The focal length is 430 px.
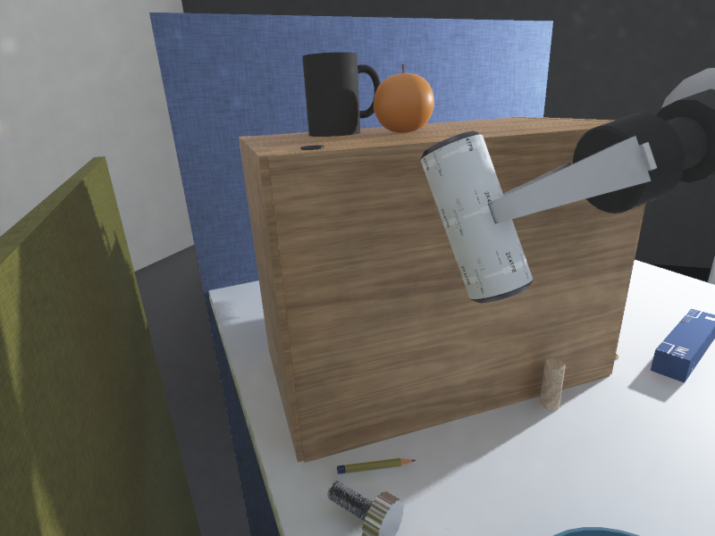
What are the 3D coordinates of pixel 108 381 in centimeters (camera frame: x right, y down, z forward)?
(-28.3, 12.9, 49.4)

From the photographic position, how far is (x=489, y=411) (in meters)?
0.589

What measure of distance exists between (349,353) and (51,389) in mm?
275

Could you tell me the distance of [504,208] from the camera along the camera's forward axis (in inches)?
13.09

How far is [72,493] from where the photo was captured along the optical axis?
31.2cm

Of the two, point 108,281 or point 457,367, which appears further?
point 108,281

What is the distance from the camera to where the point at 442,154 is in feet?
1.117

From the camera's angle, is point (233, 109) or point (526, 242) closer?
point (526, 242)

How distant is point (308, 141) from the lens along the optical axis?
0.506 m

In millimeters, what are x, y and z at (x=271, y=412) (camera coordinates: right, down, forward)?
(-121, 202, 609)

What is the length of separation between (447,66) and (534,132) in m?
0.702

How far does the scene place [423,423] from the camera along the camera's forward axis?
56.1 cm

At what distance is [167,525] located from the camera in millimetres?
698

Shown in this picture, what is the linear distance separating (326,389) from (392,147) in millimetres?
275

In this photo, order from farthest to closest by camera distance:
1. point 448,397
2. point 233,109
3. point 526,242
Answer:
point 233,109 > point 448,397 > point 526,242

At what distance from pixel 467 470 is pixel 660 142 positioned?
384mm

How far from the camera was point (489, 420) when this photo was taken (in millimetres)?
573
